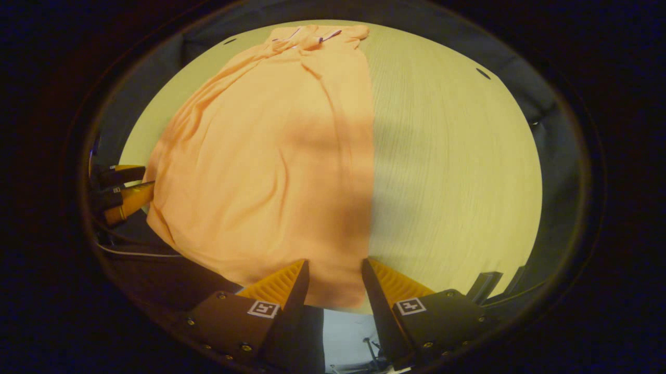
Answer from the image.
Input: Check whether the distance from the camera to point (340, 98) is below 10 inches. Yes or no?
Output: yes
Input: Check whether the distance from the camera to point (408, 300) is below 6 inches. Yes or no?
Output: yes
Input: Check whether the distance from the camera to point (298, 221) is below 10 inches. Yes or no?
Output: yes
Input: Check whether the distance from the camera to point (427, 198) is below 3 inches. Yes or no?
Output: no
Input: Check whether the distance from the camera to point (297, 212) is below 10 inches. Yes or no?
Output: yes
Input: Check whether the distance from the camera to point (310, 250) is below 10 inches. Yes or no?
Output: yes
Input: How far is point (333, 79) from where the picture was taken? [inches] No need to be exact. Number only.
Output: 6
